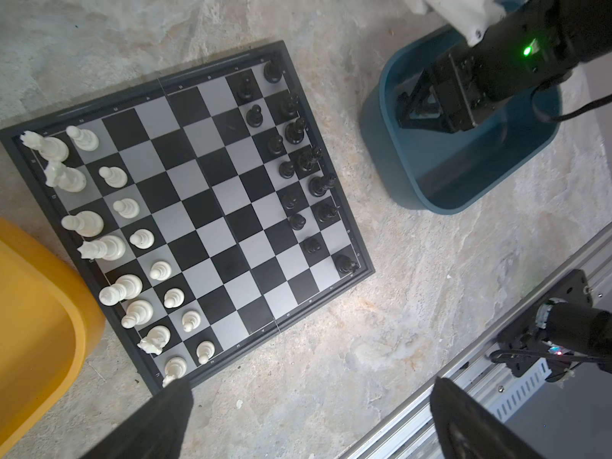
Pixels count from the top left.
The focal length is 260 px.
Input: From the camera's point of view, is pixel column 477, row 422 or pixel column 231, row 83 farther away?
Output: Pixel column 231, row 83, I'd say.
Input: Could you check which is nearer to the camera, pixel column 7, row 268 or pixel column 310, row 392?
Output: pixel column 7, row 268
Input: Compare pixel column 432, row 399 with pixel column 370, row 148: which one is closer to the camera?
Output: I'd say pixel column 432, row 399.
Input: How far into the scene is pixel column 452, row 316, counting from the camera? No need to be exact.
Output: The camera is 35 cm from pixel column 452, row 316.
